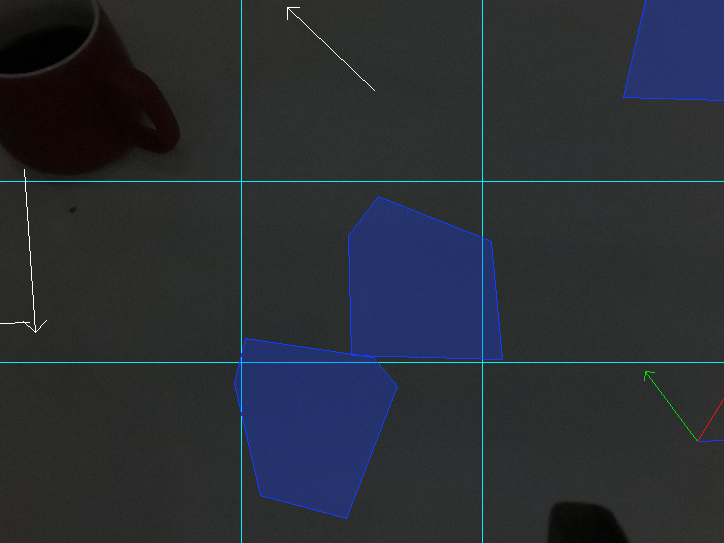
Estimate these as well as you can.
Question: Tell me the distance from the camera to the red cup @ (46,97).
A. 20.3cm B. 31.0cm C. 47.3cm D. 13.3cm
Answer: C. 47.3cm

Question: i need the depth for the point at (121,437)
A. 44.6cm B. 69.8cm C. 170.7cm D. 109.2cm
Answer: A. 44.6cm

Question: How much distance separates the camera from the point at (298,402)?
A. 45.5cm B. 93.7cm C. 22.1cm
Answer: A. 45.5cm

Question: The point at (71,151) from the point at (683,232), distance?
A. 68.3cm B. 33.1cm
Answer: B. 33.1cm

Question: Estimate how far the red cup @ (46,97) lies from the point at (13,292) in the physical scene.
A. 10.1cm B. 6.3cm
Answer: A. 10.1cm

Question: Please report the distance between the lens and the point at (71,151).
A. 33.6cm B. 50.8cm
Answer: B. 50.8cm

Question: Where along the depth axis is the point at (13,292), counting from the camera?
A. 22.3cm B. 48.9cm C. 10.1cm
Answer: B. 48.9cm

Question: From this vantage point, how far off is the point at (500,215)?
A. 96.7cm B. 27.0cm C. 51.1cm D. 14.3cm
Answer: C. 51.1cm

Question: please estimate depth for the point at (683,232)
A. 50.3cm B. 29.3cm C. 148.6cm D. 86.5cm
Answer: A. 50.3cm

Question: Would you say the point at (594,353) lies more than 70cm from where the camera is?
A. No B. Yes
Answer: A. No

